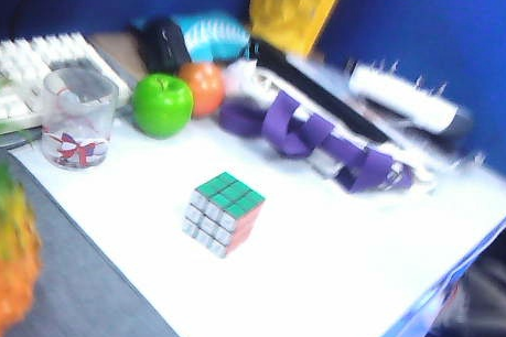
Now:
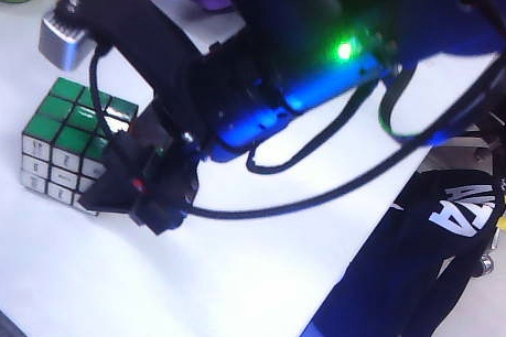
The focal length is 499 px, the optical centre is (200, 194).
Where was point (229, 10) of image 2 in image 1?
[299, 156]
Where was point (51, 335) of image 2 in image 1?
[172, 324]
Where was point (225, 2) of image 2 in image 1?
[299, 149]
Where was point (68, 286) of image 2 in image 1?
[185, 299]
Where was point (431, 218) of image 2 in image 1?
out of view
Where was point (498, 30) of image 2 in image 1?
moved
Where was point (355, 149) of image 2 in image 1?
[392, 255]
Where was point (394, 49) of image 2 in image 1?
moved
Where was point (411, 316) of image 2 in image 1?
out of view
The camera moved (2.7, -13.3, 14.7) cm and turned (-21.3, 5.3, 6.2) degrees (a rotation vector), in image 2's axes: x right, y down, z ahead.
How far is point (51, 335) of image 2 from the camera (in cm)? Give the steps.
In image 1: (172, 324)
Lens distortion: small
With the camera's turn undone = (172, 324) rotated by (21.3, -5.3, -6.2) degrees = (130, 141)
Shift in y = 141 - 335 = -194 px
Pixels from centre = 141 - 194 = -53 px
Depth = (focal length · move down - pixels from centre · move ahead) / shift = (499 · (-13.3) - (-53) · 14.7) / (-194) = (-6636.7 - (-779.1)) / (-194) = -5857.6 / (-194) = 30.2 cm
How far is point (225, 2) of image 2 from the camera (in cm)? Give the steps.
In image 1: (299, 149)
Lens distortion: small
With the camera's turn undone = (299, 149) rotated by (21.3, -5.3, -6.2) degrees = (243, -61)
Shift in y = -61 - 2 = -63 px
Pixels from centre = -61 - 194 = -255 px
Depth = (focal length · move down - pixels from centre · move ahead) / shift = (499 · (-13.3) - (-255) · 14.7) / (-63) = (-6636.7 - (-3748.5)) / (-63) = -2888.2 / (-63) = 45.8 cm
